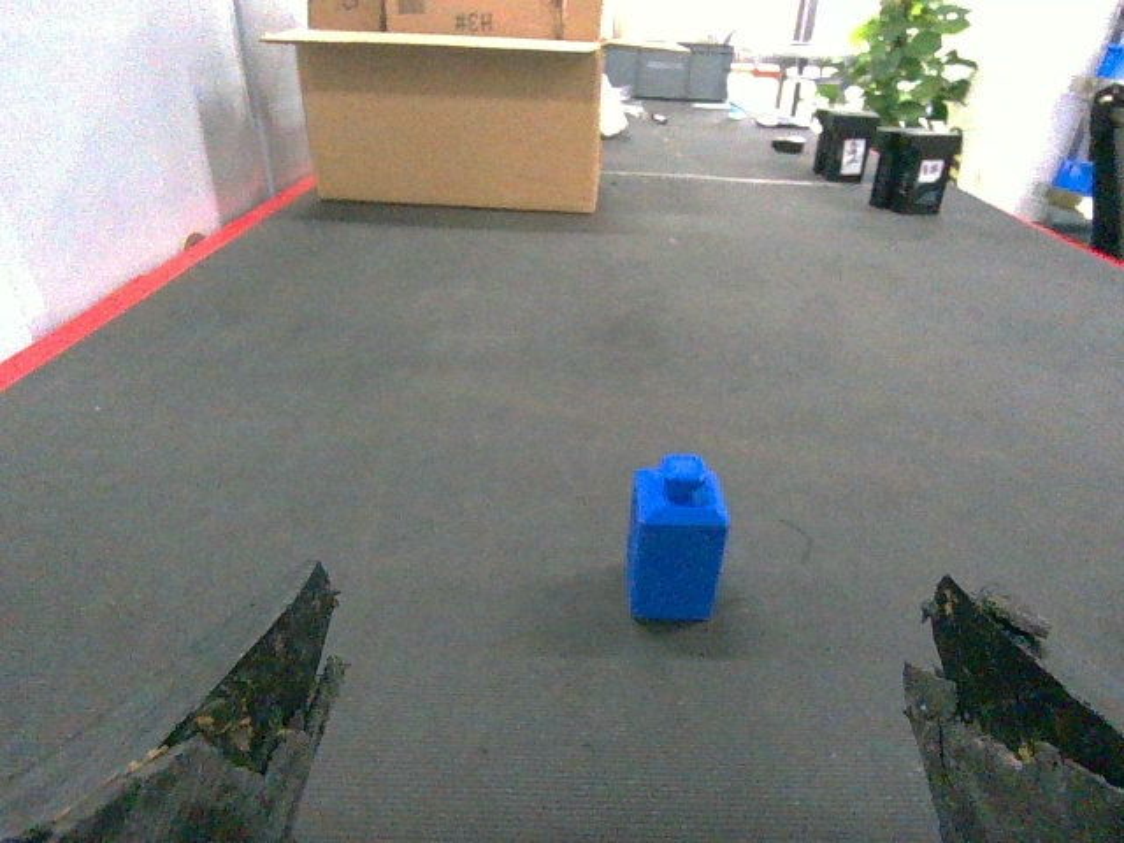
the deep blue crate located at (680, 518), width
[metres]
0.05 metres

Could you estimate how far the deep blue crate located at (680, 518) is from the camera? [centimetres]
36 centimetres

